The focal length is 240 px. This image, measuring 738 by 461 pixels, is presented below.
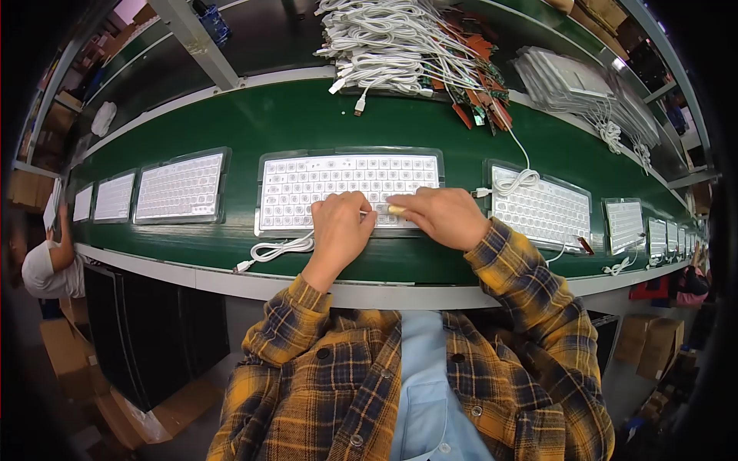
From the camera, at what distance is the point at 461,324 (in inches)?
13.00

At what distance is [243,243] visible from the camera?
1.255 feet

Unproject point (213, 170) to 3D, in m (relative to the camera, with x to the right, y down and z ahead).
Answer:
(-0.309, -0.133, 0.390)

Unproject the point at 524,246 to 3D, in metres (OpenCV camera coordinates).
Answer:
(0.210, 0.013, 0.268)

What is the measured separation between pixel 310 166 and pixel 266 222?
122 mm

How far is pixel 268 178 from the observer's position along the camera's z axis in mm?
386

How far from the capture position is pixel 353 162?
15.15 inches

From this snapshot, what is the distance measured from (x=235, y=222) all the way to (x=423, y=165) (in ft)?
1.182

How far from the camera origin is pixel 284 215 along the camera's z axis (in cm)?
38.0

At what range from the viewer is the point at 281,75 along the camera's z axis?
409mm

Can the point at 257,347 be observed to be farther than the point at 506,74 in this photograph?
No

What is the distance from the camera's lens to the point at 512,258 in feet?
0.824

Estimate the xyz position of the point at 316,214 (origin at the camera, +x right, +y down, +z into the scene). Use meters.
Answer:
(-0.075, -0.033, 0.341)

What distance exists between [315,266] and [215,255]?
0.750ft

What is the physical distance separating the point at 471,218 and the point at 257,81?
0.522m

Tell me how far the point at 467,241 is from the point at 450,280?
15.5cm

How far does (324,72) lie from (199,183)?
0.349 metres

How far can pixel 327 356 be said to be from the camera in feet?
0.738

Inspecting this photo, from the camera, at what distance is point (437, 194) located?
0.941ft

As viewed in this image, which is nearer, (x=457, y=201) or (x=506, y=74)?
(x=457, y=201)
